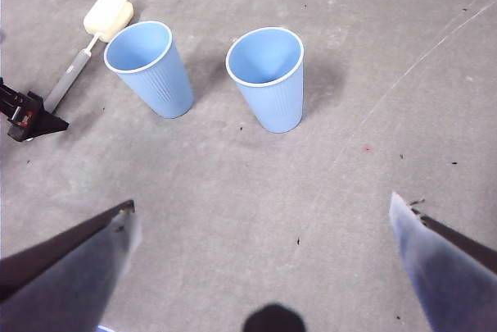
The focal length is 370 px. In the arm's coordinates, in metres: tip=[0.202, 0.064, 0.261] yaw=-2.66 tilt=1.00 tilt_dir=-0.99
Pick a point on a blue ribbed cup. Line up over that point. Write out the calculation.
Blue ribbed cup: at (141, 54)
Going straight down, the gripper lands at: (308, 329)
Gap right in the image ≈ -0.190 m
Gap up in the image ≈ 0.302 m
Image right, in the arm's axes = (cos(yaw), sin(yaw)) = (cos(-2.66), sin(-2.66)) = (-0.886, -0.463)
Image up, in the arm's axes = (-sin(yaw), cos(yaw)) = (0.463, -0.886)
Move = gap right × image right + gap up × image up = -0.190 × (-0.886, -0.463) + 0.302 × (0.463, -0.886) = (0.308, -0.180) m
Goal = tip + move = (0.202, 0.064) + (0.308, -0.180) = (0.510, -0.116) m
Length of the move = √(0.308² + (-0.180)²) = 0.357 m
Lined up already (within 0.02 m)? 0.357 ≥ 0.02, so no
